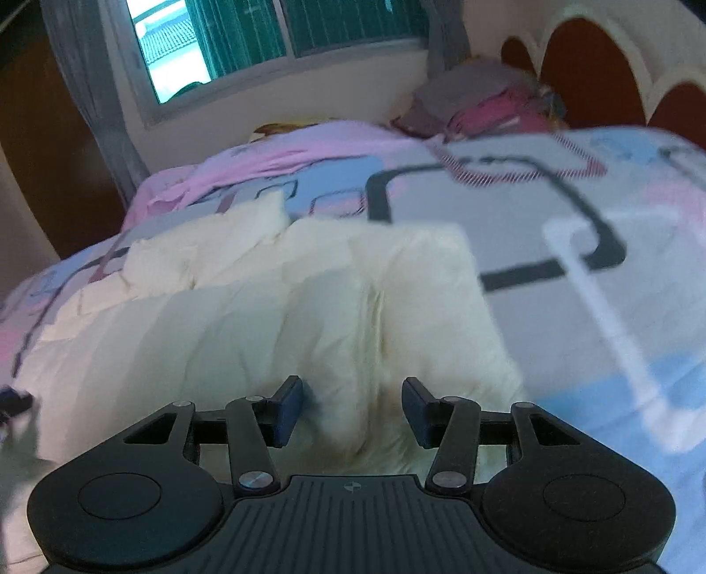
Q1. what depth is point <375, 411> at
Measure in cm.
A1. 13.3 centimeters

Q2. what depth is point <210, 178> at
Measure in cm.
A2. 62.3 centimeters

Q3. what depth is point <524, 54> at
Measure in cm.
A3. 109.7 centimeters

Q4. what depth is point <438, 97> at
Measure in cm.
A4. 120.8 centimeters

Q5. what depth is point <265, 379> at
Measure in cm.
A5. 14.4 centimeters

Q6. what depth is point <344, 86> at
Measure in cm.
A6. 143.7 centimeters

